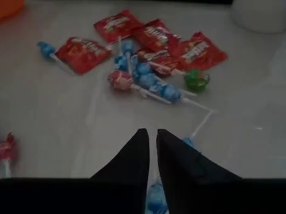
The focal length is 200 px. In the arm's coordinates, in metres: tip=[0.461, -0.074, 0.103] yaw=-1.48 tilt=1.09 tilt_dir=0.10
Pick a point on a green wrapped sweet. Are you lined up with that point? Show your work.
Green wrapped sweet: at (196, 79)
Going straight down, the gripper lands at: (146, 193)
Error right in the picture ≈ 0.069 m
Error up in the picture ≈ 0.141 m
Picture right, in the arm's axes = (cos(yaw), sin(yaw)) = (cos(-1.48), sin(-1.48)) = (0.091, -0.996)
Picture up, in the arm's axes = (-sin(yaw), cos(yaw)) = (0.996, 0.091)
Move = error right × picture right + error up × picture up = 0.069 × (0.091, -0.996) + 0.141 × (0.996, 0.091) = (0.147, -0.056) m
Target = tip + move = (0.461, -0.074) + (0.147, -0.056) = (0.608, -0.130) m
Length of the move = √(0.147² + (-0.056)²) = 0.157 m
Lined up (within 0.02 m)? 0.157 ≥ 0.02, so no
